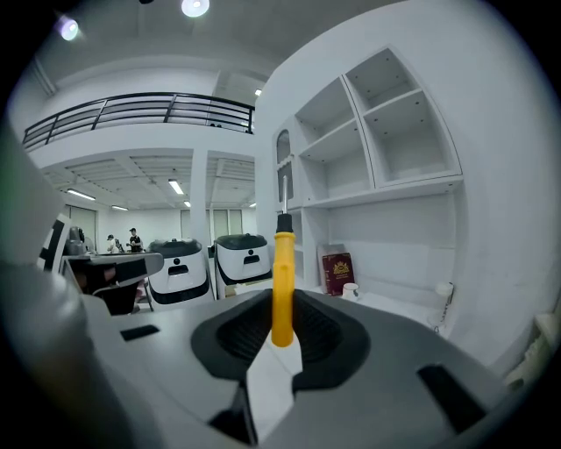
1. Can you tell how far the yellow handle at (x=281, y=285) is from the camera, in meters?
about 0.103 meters
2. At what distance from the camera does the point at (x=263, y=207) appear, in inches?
about 78.6 inches
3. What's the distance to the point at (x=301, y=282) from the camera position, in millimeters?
about 905 millimeters
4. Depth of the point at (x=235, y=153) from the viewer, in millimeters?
about 2115 millimeters
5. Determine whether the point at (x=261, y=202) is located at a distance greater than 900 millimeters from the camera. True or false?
true
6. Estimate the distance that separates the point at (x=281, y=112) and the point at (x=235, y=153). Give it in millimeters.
about 1091 millimeters
